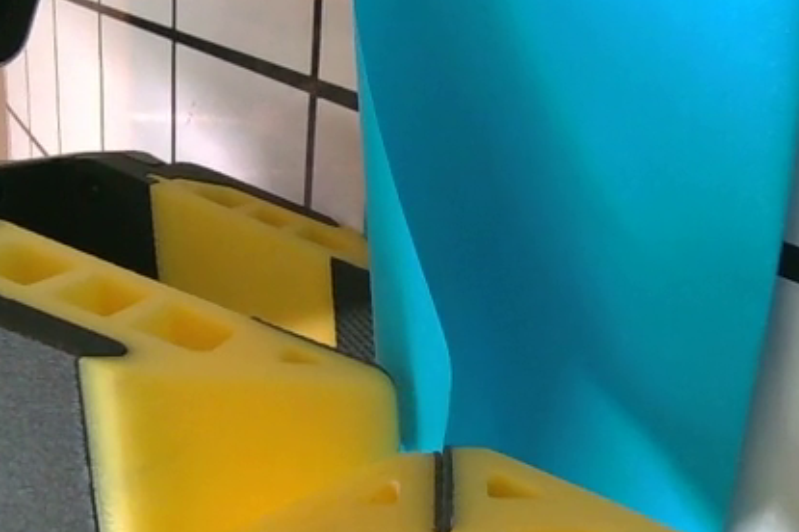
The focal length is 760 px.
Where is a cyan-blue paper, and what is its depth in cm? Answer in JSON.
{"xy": [586, 56], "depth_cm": 9.8}
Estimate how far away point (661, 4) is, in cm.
8.8
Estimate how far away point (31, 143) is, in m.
0.505
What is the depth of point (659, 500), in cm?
9.9
